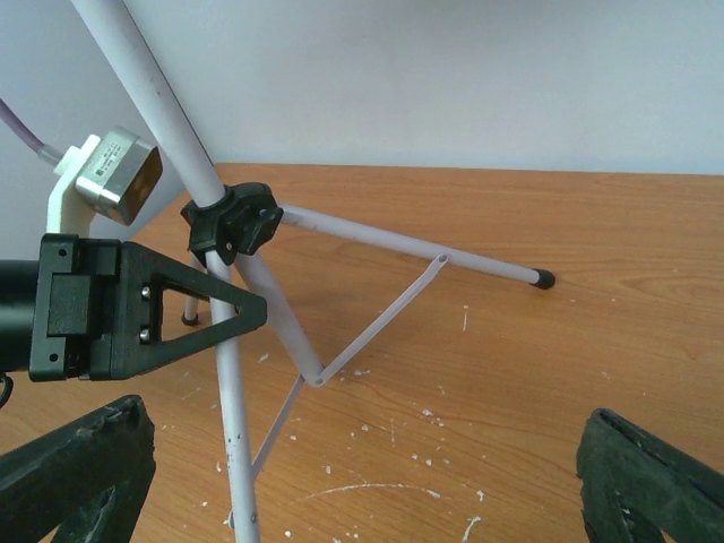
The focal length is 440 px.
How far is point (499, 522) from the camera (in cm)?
30.9
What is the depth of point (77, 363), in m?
0.198
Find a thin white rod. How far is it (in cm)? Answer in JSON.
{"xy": [403, 300], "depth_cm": 36.2}
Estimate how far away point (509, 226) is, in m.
0.531
